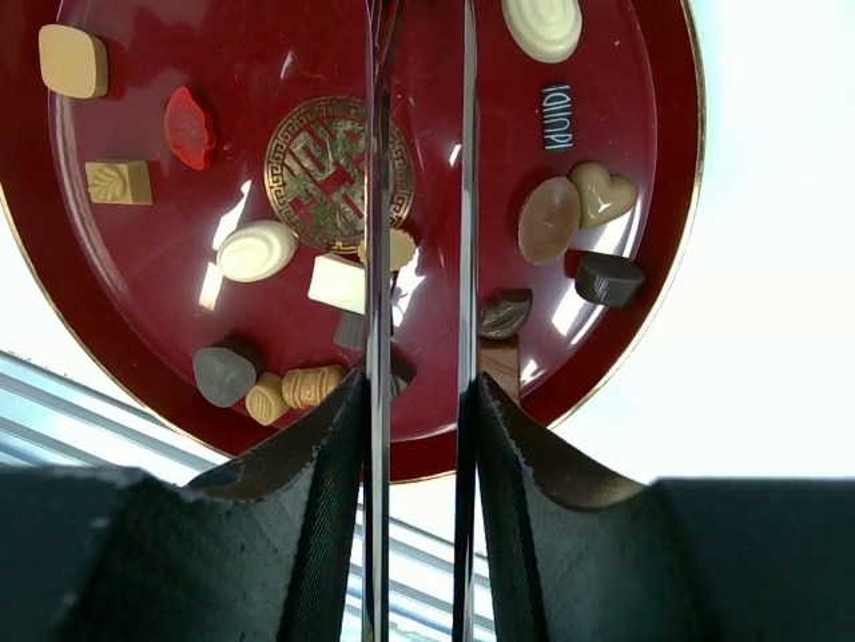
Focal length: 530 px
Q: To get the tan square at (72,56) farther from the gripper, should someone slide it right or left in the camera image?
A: Left
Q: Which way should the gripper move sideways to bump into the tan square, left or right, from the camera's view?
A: Left
